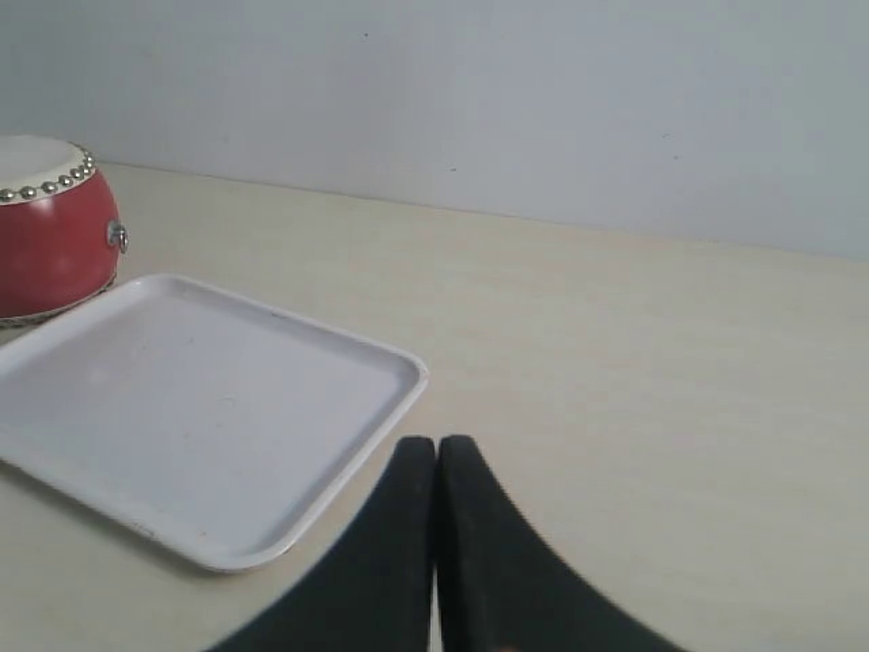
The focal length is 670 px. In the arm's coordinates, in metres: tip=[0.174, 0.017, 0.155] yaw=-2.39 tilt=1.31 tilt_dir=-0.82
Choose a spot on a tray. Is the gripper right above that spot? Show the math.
Tray: at (204, 414)
Spot straight below the gripper: below the image
Error right in the image: about -0.129 m
Error up in the image: about 0.212 m
Image right, in the arm's axes = (cos(yaw), sin(yaw)) = (cos(-2.39), sin(-2.39)) = (-0.731, -0.683)
Image up, in the arm's axes = (-sin(yaw), cos(yaw)) = (0.683, -0.731)
Move = error right * image right + error up * image up = -0.129 * (-0.731, -0.683) + 0.212 * (0.683, -0.731) = (0.239, -0.067) m
Goal = tip + move = (0.174, 0.017) + (0.239, -0.067) = (0.413, -0.050) m
Length of the move = sqrt(0.239^2 + (-0.067)^2) = 0.248 m
Lined up (within 0.02 m)? 0.248 >= 0.02, so no
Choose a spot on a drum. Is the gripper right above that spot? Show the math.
Drum: at (61, 231)
Spot straight below the gripper: below the image
Error right in the image: about -0.242 m
Error up in the image: about 0.318 m
Image right, in the arm's axes = (cos(yaw), sin(yaw)) = (cos(-2.39), sin(-2.39)) = (-0.731, -0.683)
Image up, in the arm's axes = (-sin(yaw), cos(yaw)) = (0.683, -0.731)
Move = error right * image right + error up * image up = -0.242 * (-0.731, -0.683) + 0.318 * (0.683, -0.731) = (0.394, -0.067) m
Goal = tip + move = (0.174, 0.017) + (0.394, -0.067) = (0.568, -0.050) m
Length of the move = sqrt(0.394^2 + (-0.067)^2) = 0.400 m
Lined up (within 0.02 m)? 0.400 >= 0.02, so no
